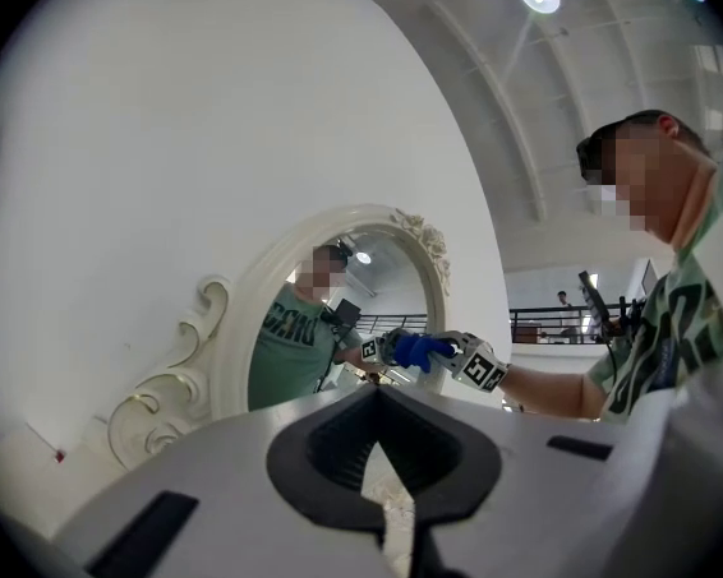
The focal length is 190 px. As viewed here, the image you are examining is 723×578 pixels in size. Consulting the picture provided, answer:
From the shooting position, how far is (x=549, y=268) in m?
3.536

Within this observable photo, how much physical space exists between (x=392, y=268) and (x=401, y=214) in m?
0.137

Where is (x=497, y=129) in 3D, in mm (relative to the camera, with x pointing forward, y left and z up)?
(2775, -2792, 3402)

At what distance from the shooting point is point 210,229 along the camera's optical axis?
0.783 ft

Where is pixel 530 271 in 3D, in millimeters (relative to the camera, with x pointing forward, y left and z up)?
(3898, -4328, 465)

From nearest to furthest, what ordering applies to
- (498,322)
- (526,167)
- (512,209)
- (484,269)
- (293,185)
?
(293,185) < (484,269) < (498,322) < (526,167) < (512,209)

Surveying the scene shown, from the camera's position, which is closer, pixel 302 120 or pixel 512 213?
pixel 302 120

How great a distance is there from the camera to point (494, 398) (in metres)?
1.032

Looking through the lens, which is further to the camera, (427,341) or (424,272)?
(424,272)

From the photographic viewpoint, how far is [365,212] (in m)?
0.373

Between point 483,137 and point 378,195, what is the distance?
187.15 inches

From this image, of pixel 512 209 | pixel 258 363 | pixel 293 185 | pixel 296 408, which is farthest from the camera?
pixel 512 209

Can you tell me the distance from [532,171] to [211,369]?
18.119 ft

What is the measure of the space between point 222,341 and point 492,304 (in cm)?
127.4

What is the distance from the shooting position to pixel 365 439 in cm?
9.1

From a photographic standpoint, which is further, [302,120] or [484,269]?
[484,269]

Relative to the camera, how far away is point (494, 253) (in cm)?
121.4

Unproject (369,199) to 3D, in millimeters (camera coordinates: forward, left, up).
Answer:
(437, -18, 215)

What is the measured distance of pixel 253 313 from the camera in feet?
0.777

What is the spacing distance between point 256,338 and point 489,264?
1.286 metres

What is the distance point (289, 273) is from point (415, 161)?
617mm

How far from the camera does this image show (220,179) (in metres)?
0.244

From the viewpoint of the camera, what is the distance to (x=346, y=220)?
1.123 ft
